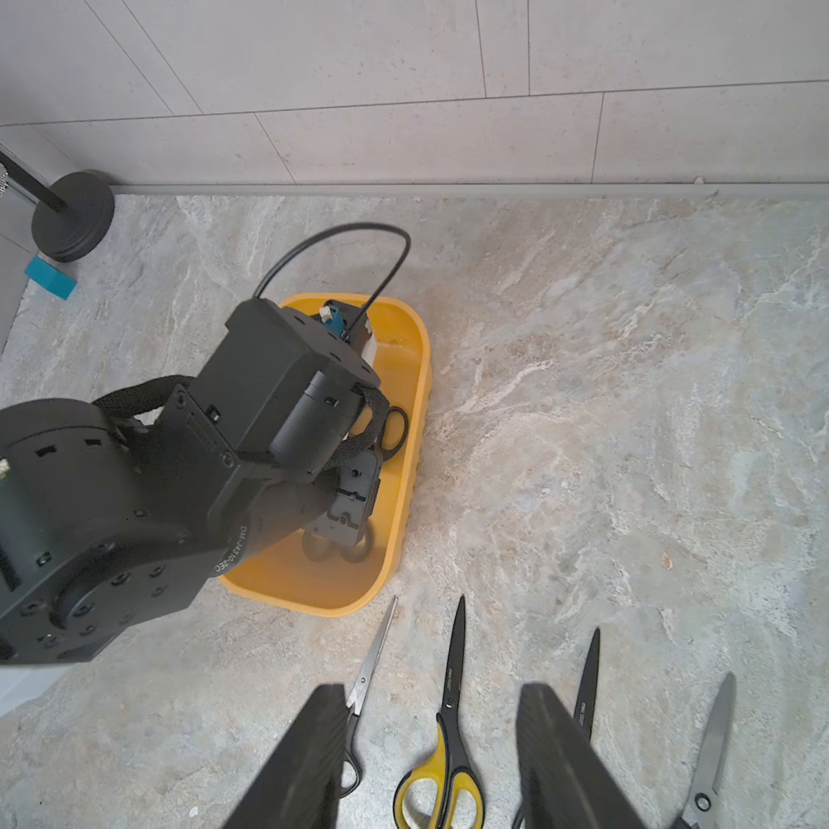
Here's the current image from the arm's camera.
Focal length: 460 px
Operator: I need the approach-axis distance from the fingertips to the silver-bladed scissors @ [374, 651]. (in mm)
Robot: 221 mm
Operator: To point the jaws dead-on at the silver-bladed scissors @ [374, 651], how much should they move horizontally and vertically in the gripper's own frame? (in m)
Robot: left: 0.050 m; down: 0.246 m
